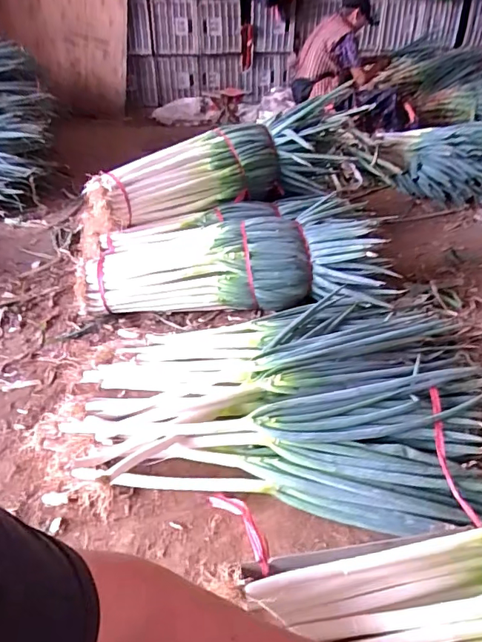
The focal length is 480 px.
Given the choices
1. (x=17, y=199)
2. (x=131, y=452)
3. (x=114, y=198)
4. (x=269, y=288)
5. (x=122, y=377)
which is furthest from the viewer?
(x=17, y=199)

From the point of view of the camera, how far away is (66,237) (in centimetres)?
206.4

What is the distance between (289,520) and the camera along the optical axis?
2.797 ft

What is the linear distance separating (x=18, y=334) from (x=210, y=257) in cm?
60.4

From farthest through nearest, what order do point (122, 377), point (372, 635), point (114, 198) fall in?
point (114, 198), point (122, 377), point (372, 635)

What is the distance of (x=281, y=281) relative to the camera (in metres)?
1.37

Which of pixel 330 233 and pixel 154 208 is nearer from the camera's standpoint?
pixel 330 233

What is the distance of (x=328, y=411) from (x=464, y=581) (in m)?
0.36

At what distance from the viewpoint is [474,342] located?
1315 mm

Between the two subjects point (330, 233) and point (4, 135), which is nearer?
point (330, 233)

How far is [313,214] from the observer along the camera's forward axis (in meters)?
1.49

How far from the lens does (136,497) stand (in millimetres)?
897

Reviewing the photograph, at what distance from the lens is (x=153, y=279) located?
1396 millimetres

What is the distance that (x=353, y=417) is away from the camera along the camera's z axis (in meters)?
0.94

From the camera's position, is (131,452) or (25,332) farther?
(25,332)

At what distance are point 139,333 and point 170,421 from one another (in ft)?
1.33

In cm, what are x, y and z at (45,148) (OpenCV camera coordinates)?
(-107.5, -94.9, 261.8)

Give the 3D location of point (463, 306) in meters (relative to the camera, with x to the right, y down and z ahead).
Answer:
(0.694, -0.045, 1.481)

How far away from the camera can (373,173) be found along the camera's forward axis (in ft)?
8.71

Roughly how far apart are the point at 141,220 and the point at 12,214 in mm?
984

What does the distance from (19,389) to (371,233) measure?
102.1 cm

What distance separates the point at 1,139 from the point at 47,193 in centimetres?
32.7

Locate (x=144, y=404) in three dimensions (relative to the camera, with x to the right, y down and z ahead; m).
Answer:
(-0.213, 0.185, 1.056)
